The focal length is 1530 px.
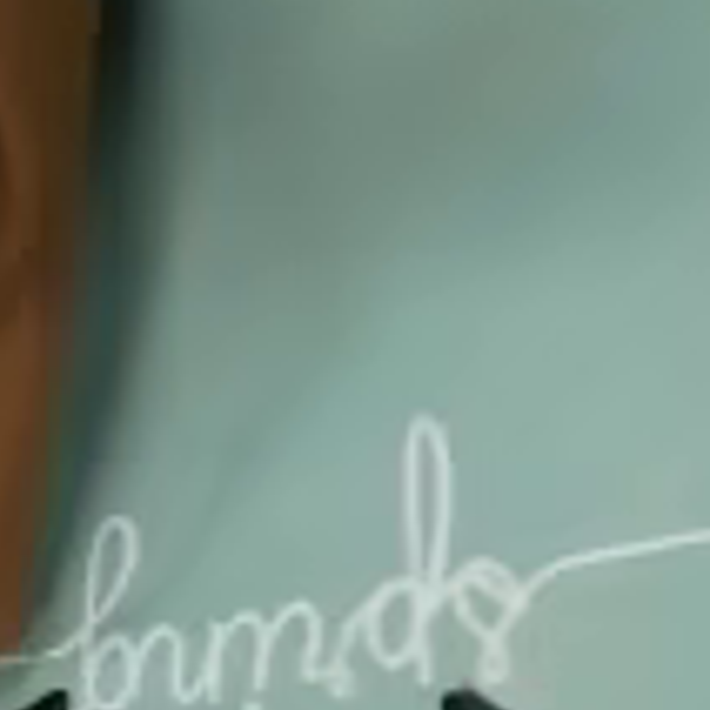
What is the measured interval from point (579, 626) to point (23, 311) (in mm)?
109

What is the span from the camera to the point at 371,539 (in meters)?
0.26

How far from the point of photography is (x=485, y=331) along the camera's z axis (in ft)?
0.78

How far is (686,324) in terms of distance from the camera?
8.80 inches

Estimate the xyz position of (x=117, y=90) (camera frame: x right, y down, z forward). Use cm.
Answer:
(-3.9, -4.4, 25.4)

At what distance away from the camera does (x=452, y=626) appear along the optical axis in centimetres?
25.6

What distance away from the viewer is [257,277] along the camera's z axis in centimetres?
25.3

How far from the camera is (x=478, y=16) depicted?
224 mm

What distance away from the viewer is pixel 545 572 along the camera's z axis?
0.24 m

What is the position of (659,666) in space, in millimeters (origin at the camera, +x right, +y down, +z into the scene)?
(47, 49, 241)

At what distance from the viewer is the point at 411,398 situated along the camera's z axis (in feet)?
0.81

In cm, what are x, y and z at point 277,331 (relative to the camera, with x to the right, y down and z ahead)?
(-1.3, -0.4, 25.4)

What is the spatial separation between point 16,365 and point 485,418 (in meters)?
0.09

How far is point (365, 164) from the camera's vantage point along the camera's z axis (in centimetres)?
23.9

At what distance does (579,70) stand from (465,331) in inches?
1.70

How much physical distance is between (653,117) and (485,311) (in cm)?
3.9

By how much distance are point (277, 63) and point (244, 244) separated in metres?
0.03

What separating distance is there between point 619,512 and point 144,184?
94 millimetres
